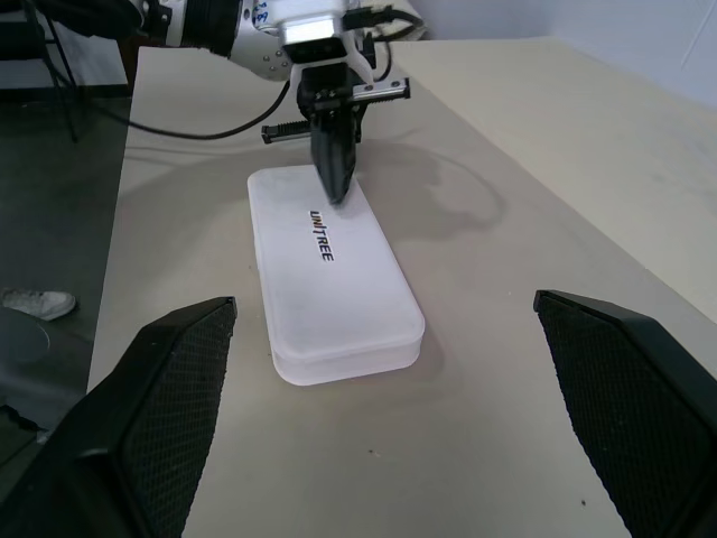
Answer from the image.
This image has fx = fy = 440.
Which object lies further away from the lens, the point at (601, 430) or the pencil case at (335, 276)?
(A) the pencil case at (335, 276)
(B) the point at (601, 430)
A

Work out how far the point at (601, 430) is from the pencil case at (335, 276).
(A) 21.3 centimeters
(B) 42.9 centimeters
A

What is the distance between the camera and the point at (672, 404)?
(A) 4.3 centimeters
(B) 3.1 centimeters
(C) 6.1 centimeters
C

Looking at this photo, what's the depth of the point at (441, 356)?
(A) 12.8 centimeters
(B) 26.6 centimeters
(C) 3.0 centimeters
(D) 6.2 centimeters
B

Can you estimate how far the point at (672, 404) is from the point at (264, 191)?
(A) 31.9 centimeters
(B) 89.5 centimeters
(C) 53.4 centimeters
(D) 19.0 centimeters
A

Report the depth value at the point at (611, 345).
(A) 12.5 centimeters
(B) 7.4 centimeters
B

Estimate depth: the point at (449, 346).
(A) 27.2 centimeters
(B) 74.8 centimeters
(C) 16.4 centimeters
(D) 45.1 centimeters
A

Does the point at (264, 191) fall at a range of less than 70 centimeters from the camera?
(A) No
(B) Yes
B

